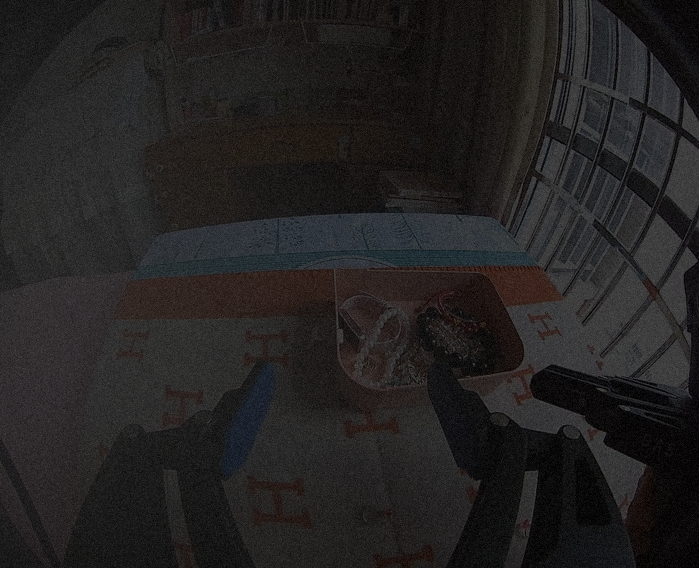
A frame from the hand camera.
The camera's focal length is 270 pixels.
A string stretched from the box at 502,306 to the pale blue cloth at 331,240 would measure 25.0 cm.
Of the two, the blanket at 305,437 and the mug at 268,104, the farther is the mug.
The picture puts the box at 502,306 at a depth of 25.0 cm.
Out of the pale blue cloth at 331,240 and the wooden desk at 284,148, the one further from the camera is the wooden desk.
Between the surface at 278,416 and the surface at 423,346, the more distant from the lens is the surface at 423,346.
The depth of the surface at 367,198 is 106.0 cm.
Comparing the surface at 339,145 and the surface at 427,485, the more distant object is the surface at 339,145.
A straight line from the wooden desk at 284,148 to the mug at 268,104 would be 22.9 cm long.
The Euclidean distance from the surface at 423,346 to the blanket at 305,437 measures 13.5 cm.
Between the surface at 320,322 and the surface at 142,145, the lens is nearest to the surface at 320,322.
